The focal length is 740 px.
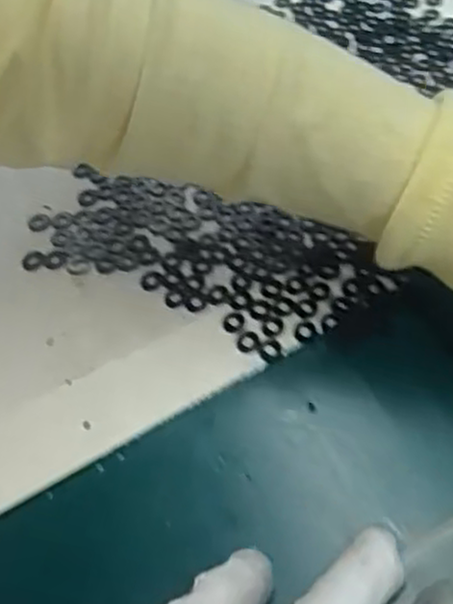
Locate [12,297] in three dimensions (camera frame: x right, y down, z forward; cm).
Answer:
(-10.0, -0.4, 36.5)

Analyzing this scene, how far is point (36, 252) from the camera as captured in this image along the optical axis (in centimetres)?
37.3

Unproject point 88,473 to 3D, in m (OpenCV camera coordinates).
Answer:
(-0.054, 0.067, 0.321)

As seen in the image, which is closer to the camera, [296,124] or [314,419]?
[296,124]

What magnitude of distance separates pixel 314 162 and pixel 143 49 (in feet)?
0.24

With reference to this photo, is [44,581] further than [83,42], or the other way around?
[44,581]

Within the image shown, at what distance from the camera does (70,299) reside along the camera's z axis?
14.17 inches

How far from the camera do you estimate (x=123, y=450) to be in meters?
0.32

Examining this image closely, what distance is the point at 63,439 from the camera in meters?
0.33

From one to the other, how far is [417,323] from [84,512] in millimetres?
158

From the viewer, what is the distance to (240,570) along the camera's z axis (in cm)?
27.7

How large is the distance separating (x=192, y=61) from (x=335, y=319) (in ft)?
0.46

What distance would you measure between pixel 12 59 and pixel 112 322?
13.6 cm

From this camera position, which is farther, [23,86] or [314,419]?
[314,419]

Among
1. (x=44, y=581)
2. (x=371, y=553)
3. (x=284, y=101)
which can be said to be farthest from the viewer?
(x=44, y=581)

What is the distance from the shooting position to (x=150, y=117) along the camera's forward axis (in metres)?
0.26

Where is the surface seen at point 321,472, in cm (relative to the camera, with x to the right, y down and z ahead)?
(3.9, 6.7, 31.0)

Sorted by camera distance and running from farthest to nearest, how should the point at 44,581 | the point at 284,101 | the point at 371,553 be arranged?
the point at 44,581
the point at 371,553
the point at 284,101

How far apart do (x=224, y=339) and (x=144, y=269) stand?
5.6 centimetres

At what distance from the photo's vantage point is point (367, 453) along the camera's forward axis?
1.017 ft

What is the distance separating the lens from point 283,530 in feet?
1.01

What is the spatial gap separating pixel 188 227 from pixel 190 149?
0.344 feet

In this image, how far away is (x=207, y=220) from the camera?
373mm
